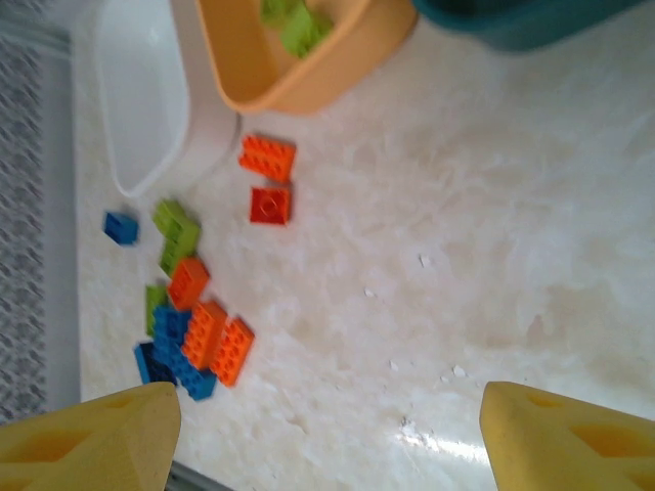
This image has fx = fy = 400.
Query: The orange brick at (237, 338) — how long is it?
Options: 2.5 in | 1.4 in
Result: 2.5 in
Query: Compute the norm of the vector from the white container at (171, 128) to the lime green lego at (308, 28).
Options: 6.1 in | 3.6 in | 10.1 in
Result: 10.1 in
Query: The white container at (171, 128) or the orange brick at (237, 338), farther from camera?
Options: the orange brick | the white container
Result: the white container
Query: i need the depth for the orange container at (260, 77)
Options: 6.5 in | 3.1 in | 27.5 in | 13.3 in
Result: 13.3 in
